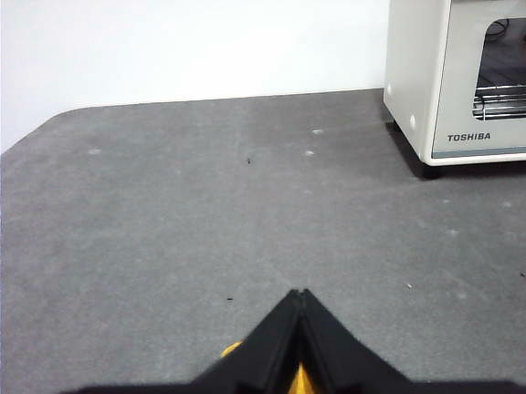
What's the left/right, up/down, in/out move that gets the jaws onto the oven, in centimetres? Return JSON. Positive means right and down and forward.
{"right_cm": 16.3, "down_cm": -6.3, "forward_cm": 28.1}

